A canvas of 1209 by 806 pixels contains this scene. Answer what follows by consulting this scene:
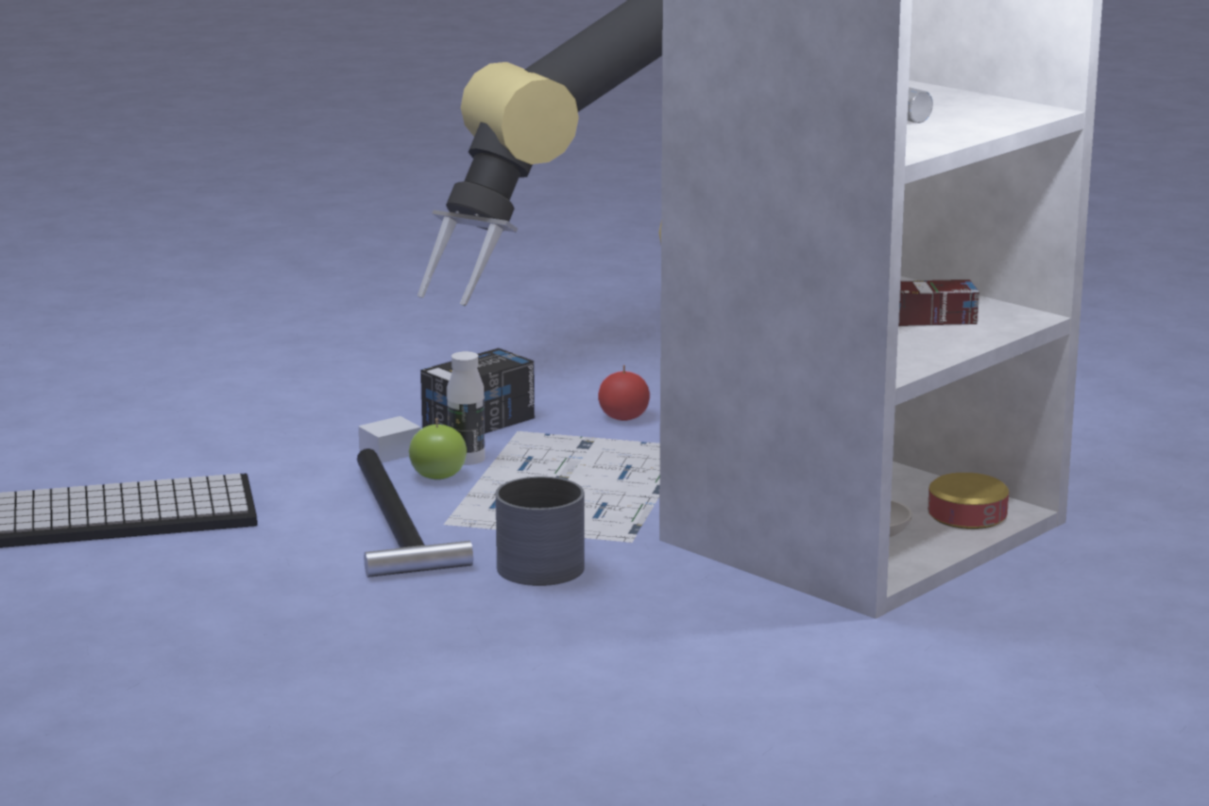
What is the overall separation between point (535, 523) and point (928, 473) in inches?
20.18

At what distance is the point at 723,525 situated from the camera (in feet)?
8.20

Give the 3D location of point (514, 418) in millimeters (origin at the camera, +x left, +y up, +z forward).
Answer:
(109, -19, 2900)

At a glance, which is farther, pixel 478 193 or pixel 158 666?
pixel 478 193

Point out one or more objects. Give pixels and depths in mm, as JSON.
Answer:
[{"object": "hammer", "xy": [404, 530], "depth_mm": 2533}, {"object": "mug", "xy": [539, 530], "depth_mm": 2439}]

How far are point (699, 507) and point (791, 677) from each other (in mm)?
303

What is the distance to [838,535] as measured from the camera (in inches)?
94.14

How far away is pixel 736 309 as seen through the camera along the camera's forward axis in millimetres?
2410

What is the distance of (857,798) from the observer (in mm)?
2046

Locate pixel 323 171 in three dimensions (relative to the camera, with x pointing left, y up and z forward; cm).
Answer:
(47.3, 39.0, 405.7)

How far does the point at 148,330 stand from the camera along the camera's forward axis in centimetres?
324.8

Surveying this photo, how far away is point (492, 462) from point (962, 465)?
21.21 inches

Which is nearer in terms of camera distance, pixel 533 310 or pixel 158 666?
pixel 158 666

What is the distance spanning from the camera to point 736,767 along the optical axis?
2.10m

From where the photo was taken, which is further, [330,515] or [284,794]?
[330,515]

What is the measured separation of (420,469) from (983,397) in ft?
2.07

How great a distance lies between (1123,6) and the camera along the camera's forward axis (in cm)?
546.0

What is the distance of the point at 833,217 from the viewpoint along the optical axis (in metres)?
2.29
